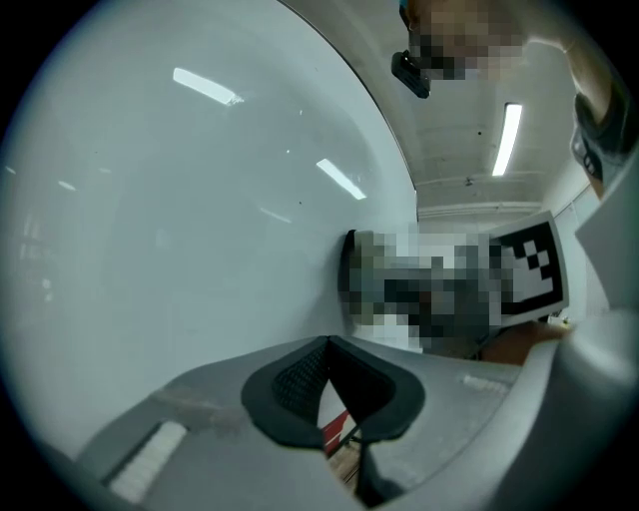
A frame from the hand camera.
> From the viewpoint of this shot, is the spot at pixel (423,200) under 200 centimetres away? (yes/no)
No.
> From the viewpoint of this shot, is the spot at pixel (420,130) under 100 centimetres away? (yes/no)
No.
> From the viewpoint of this shot, is the spot at pixel (439,163) under 100 centimetres away? (yes/no)
No.
> From the viewpoint of this shot, is the spot at pixel (412,142) under 130 centimetres away? (yes/no)
No.
> From the viewpoint of this shot, is the spot at pixel (362,240) under 40 centimetres away? (yes/no)
Yes.
> From the viewpoint of this shot, is the spot at pixel (367,243) under 9 centimetres away? (yes/no)
No.
> How much is the distance from the spot at pixel (367,243) to the spot at pixel (423,200) in cm? Don't use digits.
Three hundred seventy-eight centimetres.
